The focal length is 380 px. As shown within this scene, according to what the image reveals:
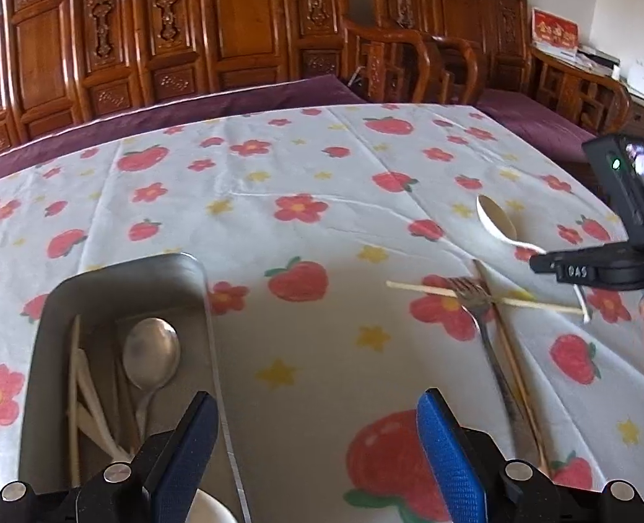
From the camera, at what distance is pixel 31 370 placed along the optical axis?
17.3cm

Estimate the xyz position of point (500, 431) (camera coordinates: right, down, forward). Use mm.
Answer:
(116, 107, 209)

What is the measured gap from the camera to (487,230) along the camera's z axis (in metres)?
0.37

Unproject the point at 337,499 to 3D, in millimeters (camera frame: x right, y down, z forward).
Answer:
(9, 130, 180)

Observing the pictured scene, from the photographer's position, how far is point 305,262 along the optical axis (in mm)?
327

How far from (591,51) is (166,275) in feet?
6.45

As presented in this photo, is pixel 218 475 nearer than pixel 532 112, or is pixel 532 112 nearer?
pixel 218 475

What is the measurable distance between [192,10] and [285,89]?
0.43m

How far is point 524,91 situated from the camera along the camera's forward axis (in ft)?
4.36

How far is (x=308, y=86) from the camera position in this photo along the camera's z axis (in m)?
1.09

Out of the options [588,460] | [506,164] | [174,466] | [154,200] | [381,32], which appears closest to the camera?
[174,466]

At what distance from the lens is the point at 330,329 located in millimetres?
273

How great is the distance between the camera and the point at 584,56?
1.26m

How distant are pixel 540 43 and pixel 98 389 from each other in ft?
6.11

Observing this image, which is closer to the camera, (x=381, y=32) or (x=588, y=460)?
(x=588, y=460)

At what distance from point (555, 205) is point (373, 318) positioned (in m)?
0.33

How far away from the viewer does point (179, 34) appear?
1.00m

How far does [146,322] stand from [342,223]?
20.7 centimetres

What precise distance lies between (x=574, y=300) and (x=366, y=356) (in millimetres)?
215

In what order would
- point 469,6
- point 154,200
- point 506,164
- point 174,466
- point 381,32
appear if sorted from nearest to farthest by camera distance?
point 174,466, point 154,200, point 506,164, point 381,32, point 469,6

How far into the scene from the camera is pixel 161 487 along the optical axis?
6.8 centimetres

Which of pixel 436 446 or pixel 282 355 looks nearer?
pixel 436 446

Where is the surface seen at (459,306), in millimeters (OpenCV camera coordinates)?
(111, 35, 292)
